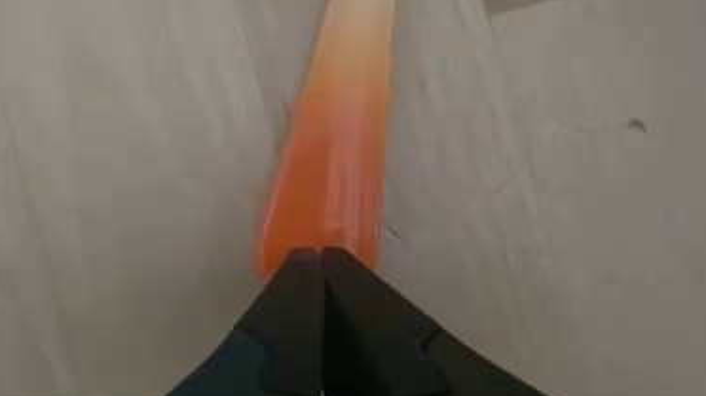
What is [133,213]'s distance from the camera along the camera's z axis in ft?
0.346

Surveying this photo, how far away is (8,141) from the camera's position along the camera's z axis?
10.1 centimetres

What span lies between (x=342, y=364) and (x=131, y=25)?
0.223 ft

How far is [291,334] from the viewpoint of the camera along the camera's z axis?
0.242 feet

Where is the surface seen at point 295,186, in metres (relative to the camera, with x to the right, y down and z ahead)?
(-0.011, -0.002, 0.110)

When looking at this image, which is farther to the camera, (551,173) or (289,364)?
(551,173)

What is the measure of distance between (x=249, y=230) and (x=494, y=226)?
43 mm

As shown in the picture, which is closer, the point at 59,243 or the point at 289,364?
the point at 289,364

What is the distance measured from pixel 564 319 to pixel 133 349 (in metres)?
0.077

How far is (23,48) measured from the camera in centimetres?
10.1

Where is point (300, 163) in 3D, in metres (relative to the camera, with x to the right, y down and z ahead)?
(-0.010, -0.006, 0.110)

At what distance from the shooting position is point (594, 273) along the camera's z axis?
0.117 meters

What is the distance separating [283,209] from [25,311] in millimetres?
50

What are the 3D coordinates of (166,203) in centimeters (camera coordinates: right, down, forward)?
(-3.4, 0.1, 10.7)

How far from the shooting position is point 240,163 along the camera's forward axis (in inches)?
4.28

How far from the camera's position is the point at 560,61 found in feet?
0.377

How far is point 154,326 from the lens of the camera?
0.107 metres

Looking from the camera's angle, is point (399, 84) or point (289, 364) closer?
point (289, 364)

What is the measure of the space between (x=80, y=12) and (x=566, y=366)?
10.7cm

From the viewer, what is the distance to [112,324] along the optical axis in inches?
4.14

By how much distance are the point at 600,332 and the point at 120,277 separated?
0.282ft
